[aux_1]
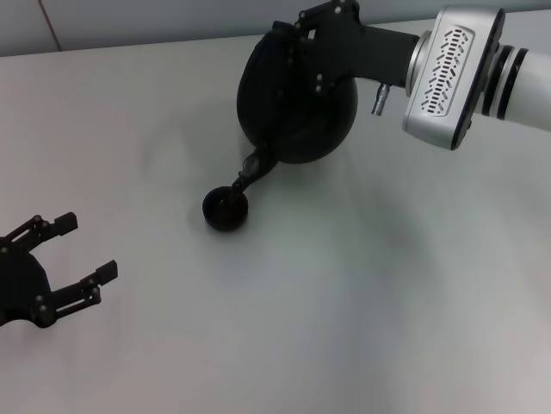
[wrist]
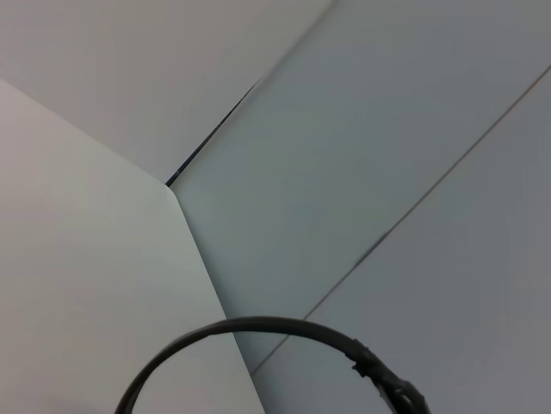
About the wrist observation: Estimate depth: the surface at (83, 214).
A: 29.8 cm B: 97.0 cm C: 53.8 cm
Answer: C
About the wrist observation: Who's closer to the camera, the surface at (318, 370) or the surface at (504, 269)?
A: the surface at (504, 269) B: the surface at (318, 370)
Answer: A
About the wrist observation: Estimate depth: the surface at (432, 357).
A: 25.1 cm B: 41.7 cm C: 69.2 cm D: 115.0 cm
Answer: B
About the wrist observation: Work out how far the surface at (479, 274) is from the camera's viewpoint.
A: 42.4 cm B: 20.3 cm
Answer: A
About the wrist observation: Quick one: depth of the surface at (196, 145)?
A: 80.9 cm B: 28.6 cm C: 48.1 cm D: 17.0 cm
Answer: A
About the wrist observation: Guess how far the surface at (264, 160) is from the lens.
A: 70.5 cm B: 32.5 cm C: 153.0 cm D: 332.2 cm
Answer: A
